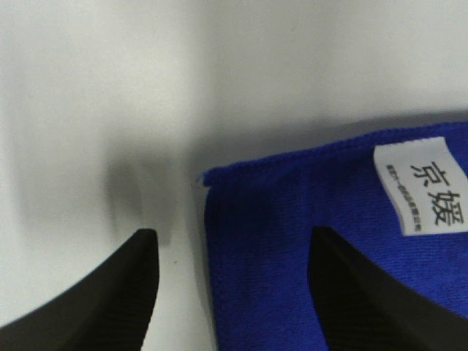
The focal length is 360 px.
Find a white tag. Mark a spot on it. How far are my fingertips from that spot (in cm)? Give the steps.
Where the fingertips would meet: pixel (232, 254), depth ≈ 12.1 cm
White tag: pixel (423, 186), depth ≈ 13.3 cm
Ahead = object depth - fingertip depth = 13.3 - 12.1 = 1.2 cm
Right of the fingertips ≈ 7.0 cm
Down from the fingertips ≈ -2.2 cm
Total distance = sqrt(ahead^2 + right^2 + down^2) = sqrt(1.2^2 + 7.0^2 + (-2.2)^2) = 7.4 cm
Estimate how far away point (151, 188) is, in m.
0.136
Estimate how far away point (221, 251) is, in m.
0.143
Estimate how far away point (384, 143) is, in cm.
13.6
